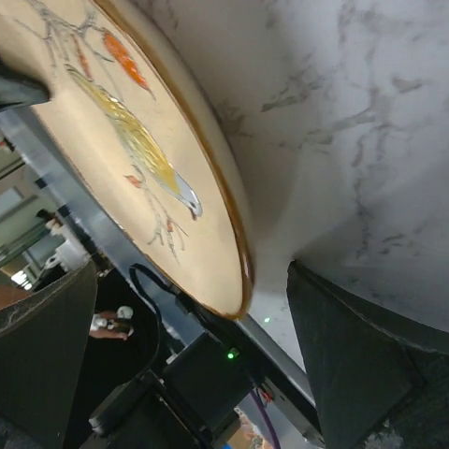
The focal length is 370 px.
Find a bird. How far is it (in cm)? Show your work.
Pixel: (169, 180)
Endpoints: (87, 77), (195, 220)
Apparent size = √((195 − 87)² + (220 − 77)²) = 179 px
Physical size ≈ 8.3 cm
Distance from the camera = focal length × physical size / apparent size = 370 × 8.3 / 179 = 17.2 cm
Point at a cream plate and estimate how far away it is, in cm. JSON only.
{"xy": [129, 117], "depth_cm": 16.0}
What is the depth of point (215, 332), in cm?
30.2
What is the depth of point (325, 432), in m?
0.11
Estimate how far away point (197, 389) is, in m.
0.28
